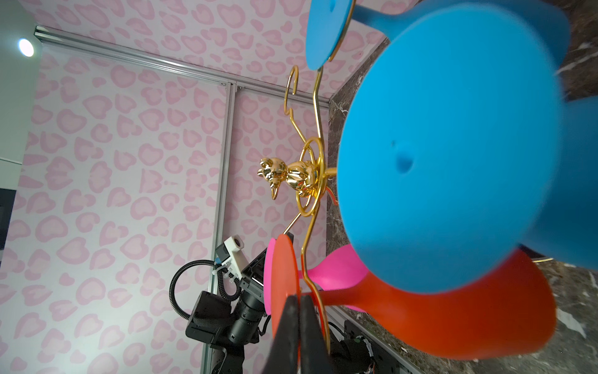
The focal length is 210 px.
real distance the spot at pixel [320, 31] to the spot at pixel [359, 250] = 13.9 cm
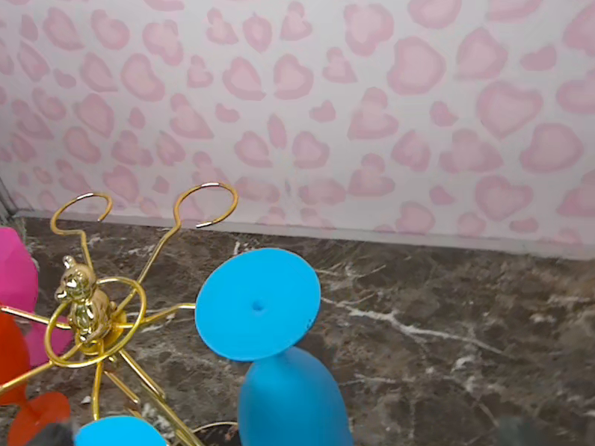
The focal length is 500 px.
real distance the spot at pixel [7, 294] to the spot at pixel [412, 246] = 53.4 cm
